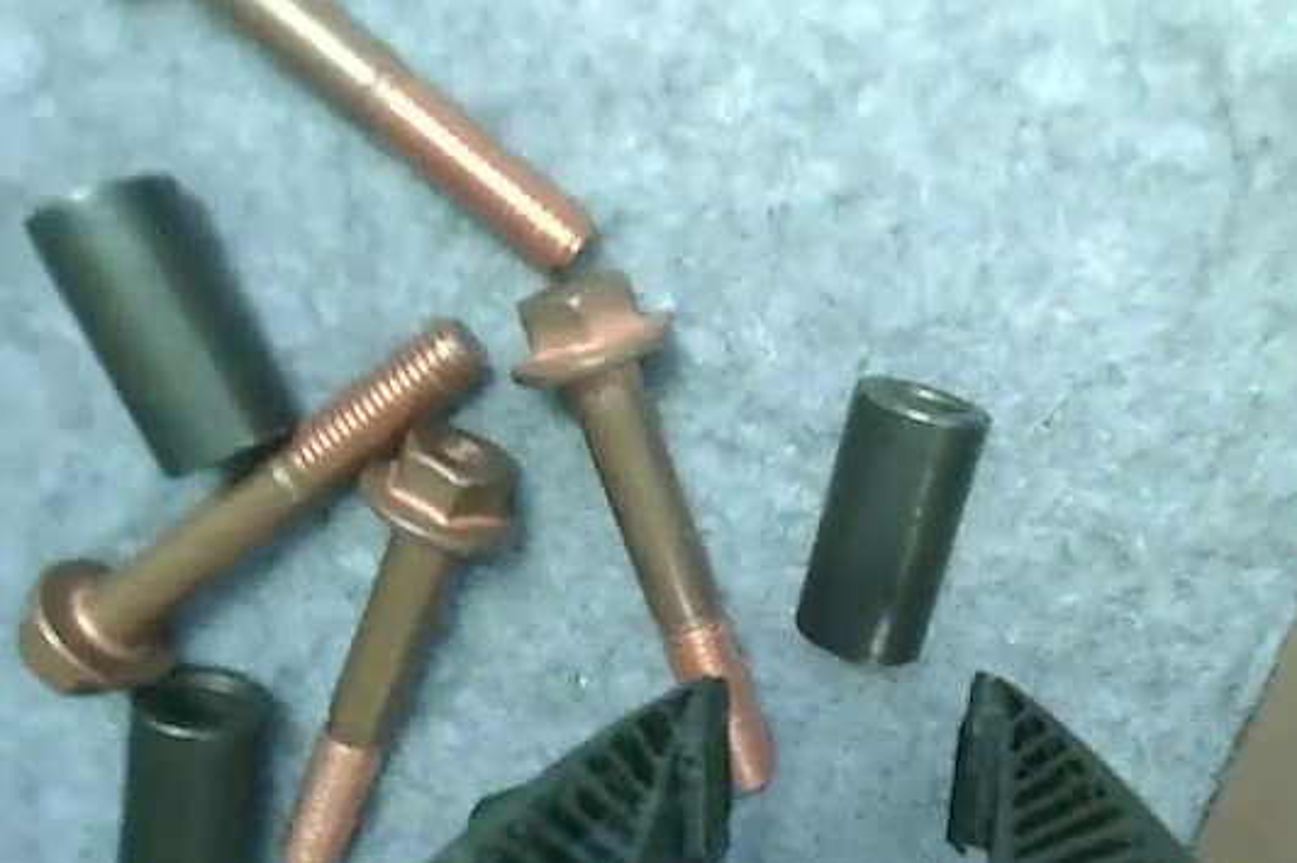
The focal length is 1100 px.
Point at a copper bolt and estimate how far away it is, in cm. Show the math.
Position in the image: (93, 635)
Edge pixels: (30, 669), (474, 387)
Apparent span = √((474 − 30)² + (669 − 387)²) = 526 px
Physical span ≈ 7.1 cm
Depth = focal length × physical span ÷ apparent span = 1100 × 7.1 ÷ 526 = 14.8 cm
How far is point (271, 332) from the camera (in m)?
0.149
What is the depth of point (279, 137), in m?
0.141
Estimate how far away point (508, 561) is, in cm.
15.7
